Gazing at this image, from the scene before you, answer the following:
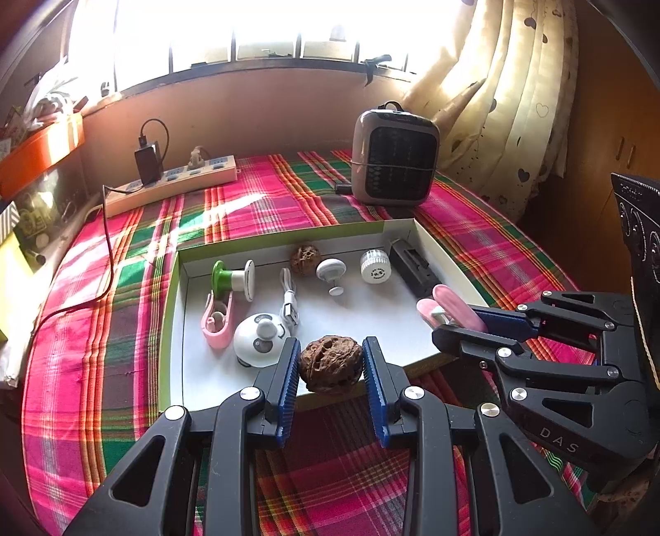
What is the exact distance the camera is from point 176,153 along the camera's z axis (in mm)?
432

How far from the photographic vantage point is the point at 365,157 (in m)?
0.287

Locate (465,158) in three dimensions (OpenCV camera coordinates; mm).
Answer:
(412, -373, 633)

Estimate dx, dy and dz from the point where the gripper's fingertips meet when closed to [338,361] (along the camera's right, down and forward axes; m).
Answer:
(0.004, -0.002, -0.030)

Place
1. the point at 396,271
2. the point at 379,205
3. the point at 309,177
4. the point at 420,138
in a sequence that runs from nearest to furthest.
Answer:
the point at 396,271, the point at 420,138, the point at 379,205, the point at 309,177

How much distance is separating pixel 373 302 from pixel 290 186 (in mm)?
246

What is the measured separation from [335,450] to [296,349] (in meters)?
0.081

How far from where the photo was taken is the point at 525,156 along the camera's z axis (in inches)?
23.22

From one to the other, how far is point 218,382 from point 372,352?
0.379 feet

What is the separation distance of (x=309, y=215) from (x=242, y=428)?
279 millimetres

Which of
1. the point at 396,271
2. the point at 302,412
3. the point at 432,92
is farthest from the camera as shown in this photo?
the point at 432,92

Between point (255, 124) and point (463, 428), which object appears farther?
point (255, 124)

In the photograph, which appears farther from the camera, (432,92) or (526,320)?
(432,92)

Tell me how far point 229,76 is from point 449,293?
0.560 m

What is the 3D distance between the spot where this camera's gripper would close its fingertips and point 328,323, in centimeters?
6.9

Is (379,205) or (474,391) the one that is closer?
(474,391)

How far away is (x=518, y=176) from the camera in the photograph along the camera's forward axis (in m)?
0.649

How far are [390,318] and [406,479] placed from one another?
0.129 metres

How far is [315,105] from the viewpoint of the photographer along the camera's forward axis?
0.472 metres

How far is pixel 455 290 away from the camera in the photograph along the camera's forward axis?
214 millimetres

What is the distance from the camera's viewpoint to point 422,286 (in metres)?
0.213

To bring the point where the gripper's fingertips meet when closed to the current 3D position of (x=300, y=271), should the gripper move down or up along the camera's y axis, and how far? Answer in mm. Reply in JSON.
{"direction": "up", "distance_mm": 42}

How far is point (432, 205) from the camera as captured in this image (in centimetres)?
37.0

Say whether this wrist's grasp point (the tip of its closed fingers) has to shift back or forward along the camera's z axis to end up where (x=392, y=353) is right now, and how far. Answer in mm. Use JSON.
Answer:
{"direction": "forward", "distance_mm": 53}

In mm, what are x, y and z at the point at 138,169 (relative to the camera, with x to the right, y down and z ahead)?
(-314, -182, 301)

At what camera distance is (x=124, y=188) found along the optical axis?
1.064ft

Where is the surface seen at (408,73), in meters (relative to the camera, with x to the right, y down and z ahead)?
(0.202, -0.532, 0.469)
